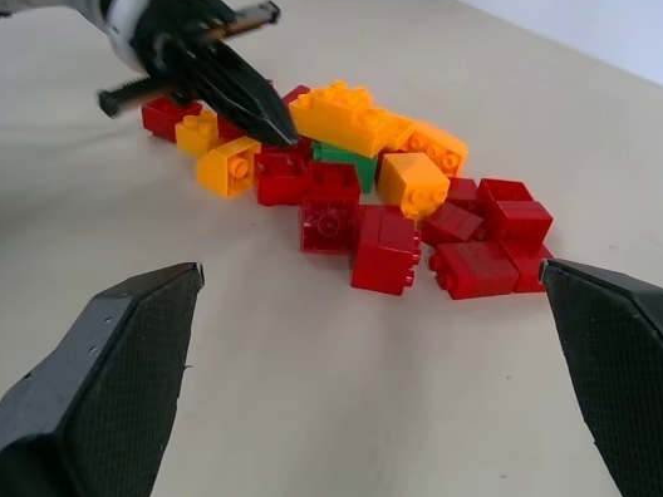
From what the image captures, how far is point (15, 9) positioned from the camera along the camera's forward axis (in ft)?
0.944

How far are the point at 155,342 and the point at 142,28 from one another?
0.240 metres

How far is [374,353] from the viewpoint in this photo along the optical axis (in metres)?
0.230

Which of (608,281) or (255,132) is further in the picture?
(255,132)

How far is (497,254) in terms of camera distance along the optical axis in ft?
0.910

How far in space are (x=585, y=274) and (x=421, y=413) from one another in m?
0.138

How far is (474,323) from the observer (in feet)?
0.826

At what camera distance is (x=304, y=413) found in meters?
0.202

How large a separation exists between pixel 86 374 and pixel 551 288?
8.3cm

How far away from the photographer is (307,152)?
0.331m

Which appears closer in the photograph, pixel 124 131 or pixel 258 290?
pixel 258 290

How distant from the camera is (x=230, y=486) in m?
0.176

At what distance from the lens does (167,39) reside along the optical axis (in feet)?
0.853

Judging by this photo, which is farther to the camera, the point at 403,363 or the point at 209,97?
the point at 209,97

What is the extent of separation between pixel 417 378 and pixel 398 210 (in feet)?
0.368

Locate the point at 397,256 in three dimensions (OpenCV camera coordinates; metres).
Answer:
(0.033, 0.004, 0.248)

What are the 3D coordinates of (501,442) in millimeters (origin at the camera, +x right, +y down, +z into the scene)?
(69, 79, 199)

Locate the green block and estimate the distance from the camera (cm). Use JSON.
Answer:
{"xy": [347, 160], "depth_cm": 31.9}
